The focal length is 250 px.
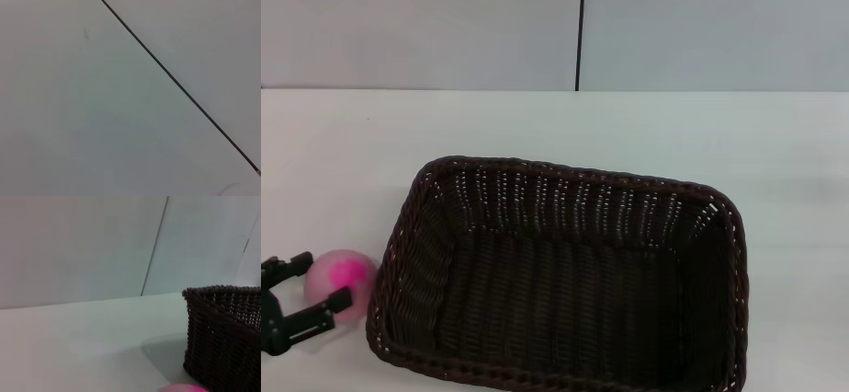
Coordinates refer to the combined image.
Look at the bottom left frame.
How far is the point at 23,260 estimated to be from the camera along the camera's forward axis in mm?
396

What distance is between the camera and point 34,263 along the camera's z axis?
0.407 metres

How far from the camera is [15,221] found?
36.6 centimetres

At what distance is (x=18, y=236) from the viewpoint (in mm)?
376

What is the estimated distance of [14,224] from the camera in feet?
1.203

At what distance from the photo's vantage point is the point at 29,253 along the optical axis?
396 millimetres

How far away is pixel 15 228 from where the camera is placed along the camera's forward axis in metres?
0.370
